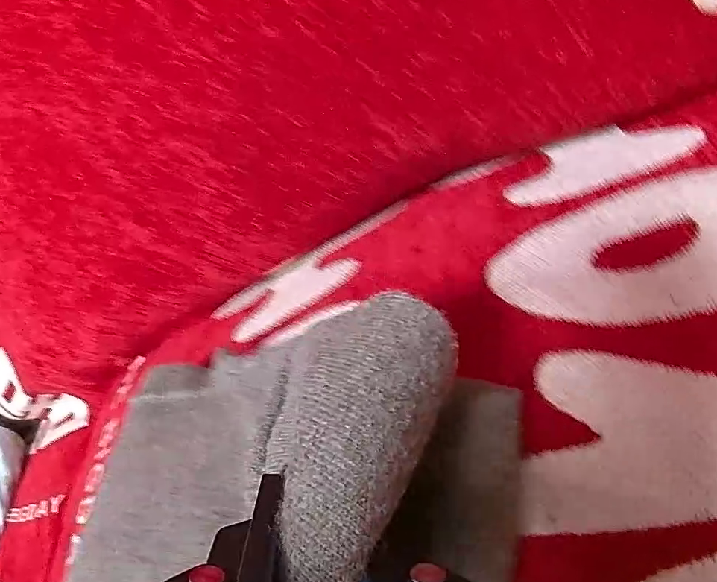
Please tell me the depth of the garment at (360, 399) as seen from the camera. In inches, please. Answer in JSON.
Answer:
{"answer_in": 4.2}
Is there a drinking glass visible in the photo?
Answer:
No, there is not.
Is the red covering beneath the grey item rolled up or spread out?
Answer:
The red covering is spread out.
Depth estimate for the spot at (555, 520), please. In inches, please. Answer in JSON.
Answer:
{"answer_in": 4.3}
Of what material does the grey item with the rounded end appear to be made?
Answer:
Knitted fabric
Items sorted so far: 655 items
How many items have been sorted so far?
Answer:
A total of 655 items have been sorted so far.
